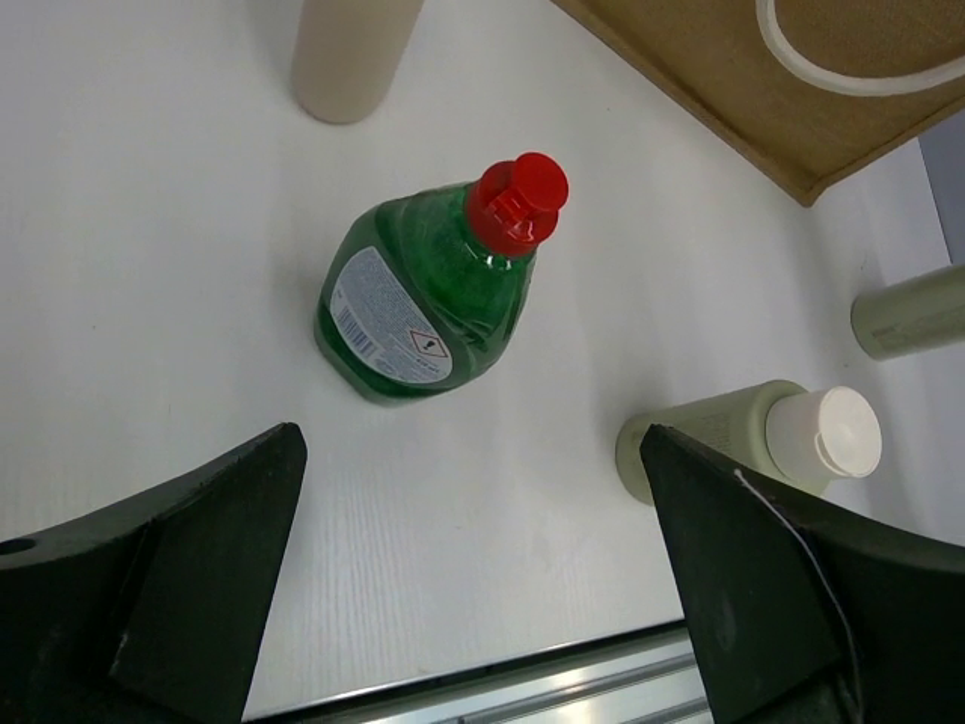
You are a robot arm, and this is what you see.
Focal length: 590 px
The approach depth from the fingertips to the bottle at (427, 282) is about 8.6 centimeters.
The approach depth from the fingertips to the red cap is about 7.5 centimeters.
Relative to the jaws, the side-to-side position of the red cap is 1.2 centimeters right.
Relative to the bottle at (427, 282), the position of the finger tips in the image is lower.
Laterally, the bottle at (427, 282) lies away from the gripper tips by 2.0 centimeters left.
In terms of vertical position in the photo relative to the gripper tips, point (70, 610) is further down.
